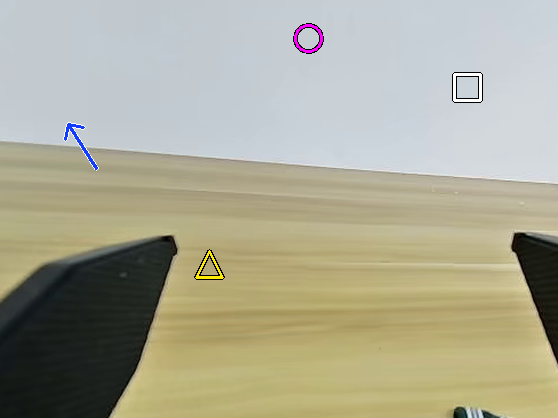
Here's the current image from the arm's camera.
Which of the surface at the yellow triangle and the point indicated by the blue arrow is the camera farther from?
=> the point indicated by the blue arrow
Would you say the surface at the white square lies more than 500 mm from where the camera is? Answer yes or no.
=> yes
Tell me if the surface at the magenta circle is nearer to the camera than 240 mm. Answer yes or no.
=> no
